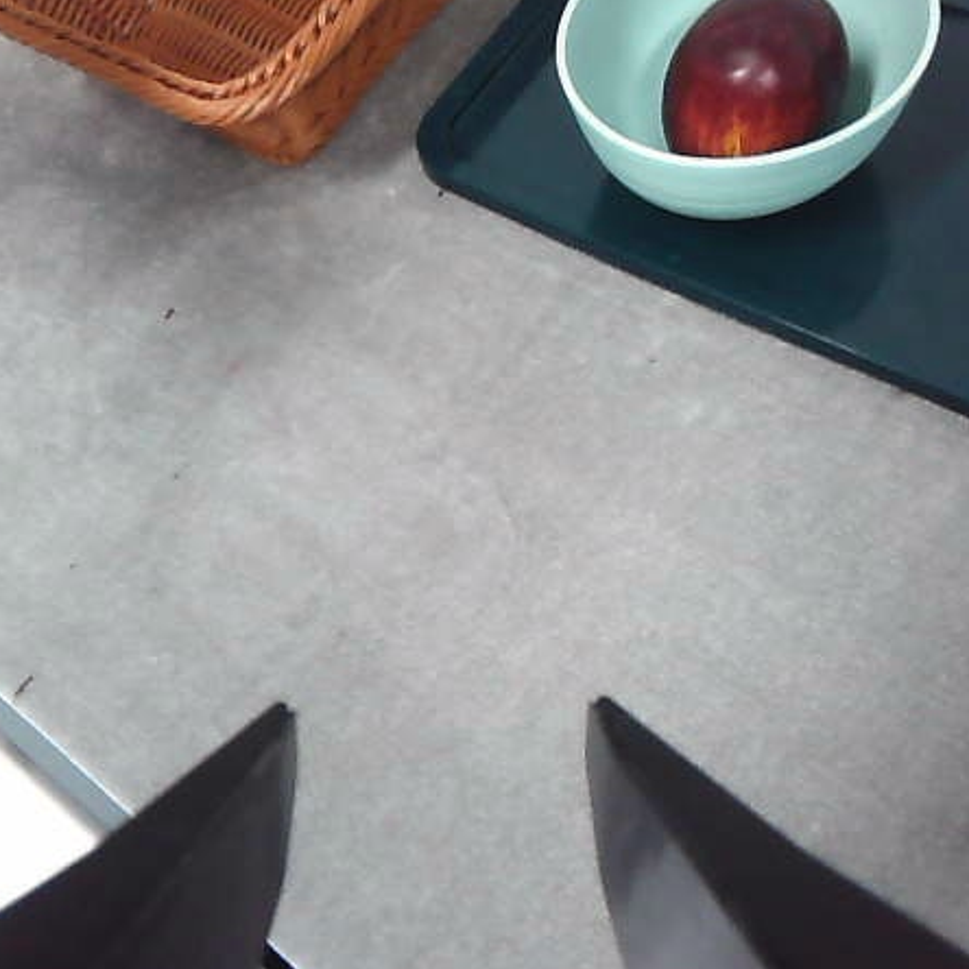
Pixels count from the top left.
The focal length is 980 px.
Taking the plum as zero, is the gripper's sideways error toward the camera's left or right? -> left
Shifting the gripper to the camera's right: is that moving closer to the plum? -> yes
If the pale green bowl at <747, 177> were dragged vertically to the bottom of the photo, would the bottom-right quarter contain it? -> yes
